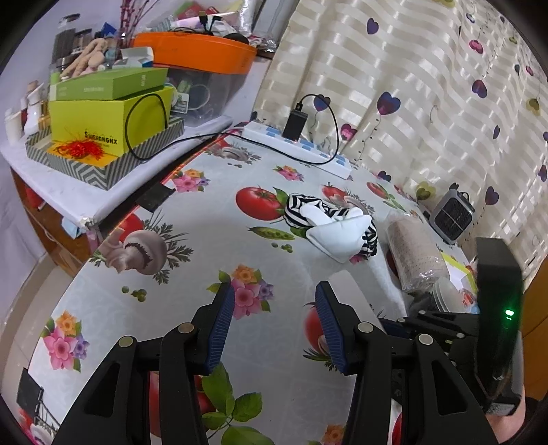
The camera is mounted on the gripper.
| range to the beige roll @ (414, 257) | 0.241 meters |
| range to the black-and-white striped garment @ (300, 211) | 0.258 meters |
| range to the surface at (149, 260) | 0.175 meters |
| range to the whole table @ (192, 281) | 0.178 meters |
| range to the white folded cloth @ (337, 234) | 0.238 meters |
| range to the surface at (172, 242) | 0.198 meters |
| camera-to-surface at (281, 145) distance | 0.425 meters |
